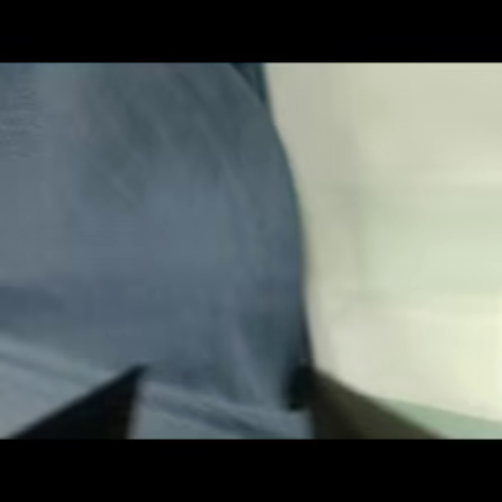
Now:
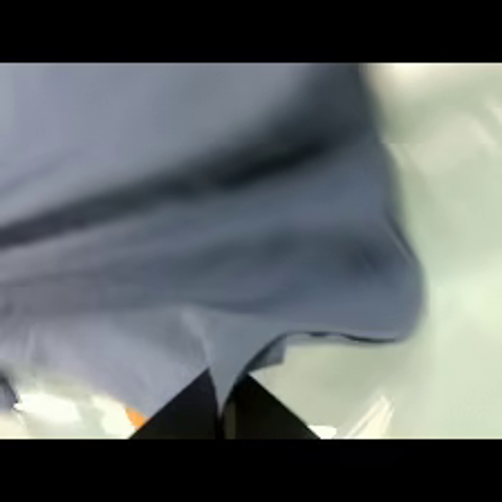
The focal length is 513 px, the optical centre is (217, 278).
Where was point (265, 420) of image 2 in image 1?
on the gripper
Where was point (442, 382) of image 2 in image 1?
out of view
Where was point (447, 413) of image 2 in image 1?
out of view
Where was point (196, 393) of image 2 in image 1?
on the gripper
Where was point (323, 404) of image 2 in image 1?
out of view
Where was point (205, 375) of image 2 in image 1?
on the gripper
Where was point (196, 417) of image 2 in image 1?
on the gripper
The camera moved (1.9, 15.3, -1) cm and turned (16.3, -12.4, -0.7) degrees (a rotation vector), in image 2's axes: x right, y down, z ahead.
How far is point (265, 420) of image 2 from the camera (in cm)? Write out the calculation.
In image 1: it moves with the camera, so can't triangulate
Depth by eye ≈ 14.2 cm
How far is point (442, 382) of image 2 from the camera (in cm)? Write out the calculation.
In image 1: out of view, so can't triangulate
Depth by eye ≈ 20.9 cm
